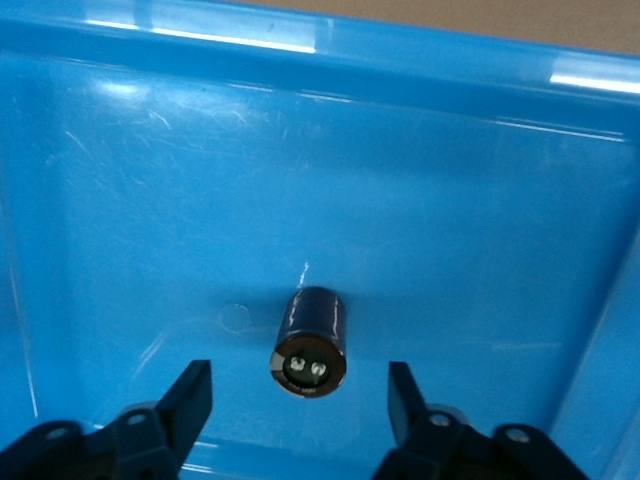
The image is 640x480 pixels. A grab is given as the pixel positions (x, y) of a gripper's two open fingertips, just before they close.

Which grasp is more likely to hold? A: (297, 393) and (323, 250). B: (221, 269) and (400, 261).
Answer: A

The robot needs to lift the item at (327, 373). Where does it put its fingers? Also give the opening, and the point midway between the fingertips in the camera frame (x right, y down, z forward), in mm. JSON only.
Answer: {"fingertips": [[257, 319], [368, 335]], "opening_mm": 52, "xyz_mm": [-5, 39, 179]}

